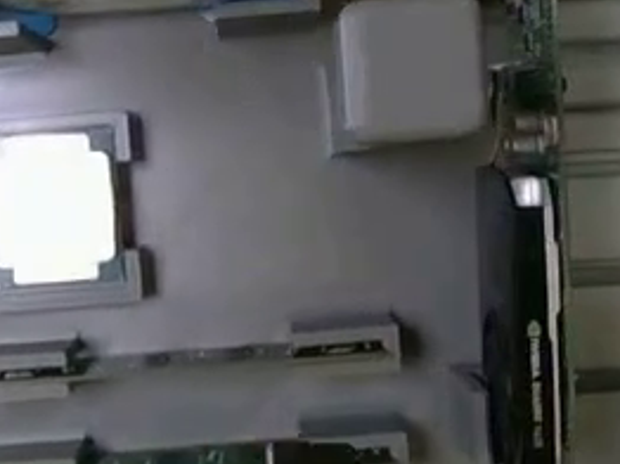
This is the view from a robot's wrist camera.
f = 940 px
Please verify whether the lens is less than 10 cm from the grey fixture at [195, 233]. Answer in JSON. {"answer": false}
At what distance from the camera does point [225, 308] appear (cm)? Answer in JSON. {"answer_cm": 32.8}
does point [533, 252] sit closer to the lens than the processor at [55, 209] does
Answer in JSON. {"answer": true}
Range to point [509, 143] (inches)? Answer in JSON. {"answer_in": 10.7}
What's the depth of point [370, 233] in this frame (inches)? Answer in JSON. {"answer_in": 13.0}
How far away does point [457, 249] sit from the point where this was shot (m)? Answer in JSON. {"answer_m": 0.332}
